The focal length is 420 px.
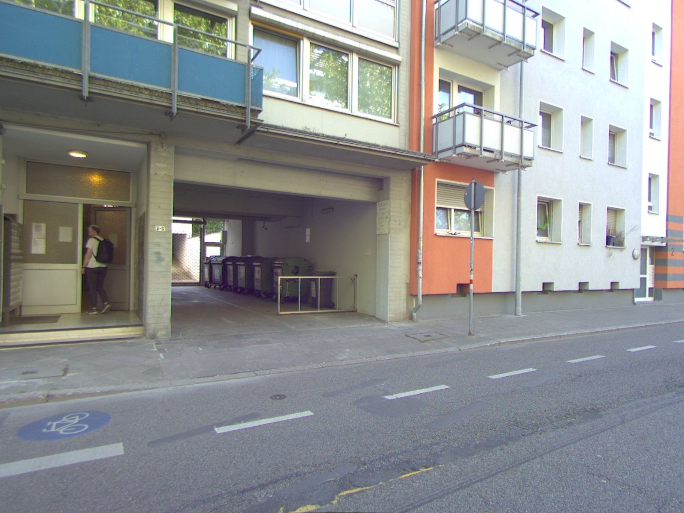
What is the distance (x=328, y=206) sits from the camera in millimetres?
12768

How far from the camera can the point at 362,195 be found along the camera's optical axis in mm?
10365

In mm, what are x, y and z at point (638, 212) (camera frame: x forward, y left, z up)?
(15845, -11144, 1600)

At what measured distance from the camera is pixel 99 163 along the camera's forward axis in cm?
918

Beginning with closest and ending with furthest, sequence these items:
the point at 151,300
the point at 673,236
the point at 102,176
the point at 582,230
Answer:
the point at 151,300 → the point at 102,176 → the point at 582,230 → the point at 673,236

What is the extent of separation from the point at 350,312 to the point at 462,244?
11.2 feet

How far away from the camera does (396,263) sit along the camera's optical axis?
401 inches

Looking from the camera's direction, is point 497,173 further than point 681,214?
No

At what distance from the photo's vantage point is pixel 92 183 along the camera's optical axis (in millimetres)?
9133

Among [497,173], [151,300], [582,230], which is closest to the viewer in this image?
[151,300]

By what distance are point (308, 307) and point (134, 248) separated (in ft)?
14.2

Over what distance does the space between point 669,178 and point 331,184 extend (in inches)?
600

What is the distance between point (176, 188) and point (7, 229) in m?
5.63

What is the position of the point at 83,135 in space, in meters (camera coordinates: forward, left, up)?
(7.15, 4.38, 1.96)

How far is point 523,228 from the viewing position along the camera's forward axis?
40.6 feet

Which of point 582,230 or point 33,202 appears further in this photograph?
point 582,230

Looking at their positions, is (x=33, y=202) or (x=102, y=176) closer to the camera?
(x=33, y=202)

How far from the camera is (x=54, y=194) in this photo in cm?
876

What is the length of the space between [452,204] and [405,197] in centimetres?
172

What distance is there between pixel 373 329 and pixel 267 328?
2.20m

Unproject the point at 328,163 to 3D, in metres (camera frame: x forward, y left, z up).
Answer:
(9.28, 0.29, 1.97)

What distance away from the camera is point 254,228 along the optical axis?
744 inches

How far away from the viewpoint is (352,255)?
1163 centimetres
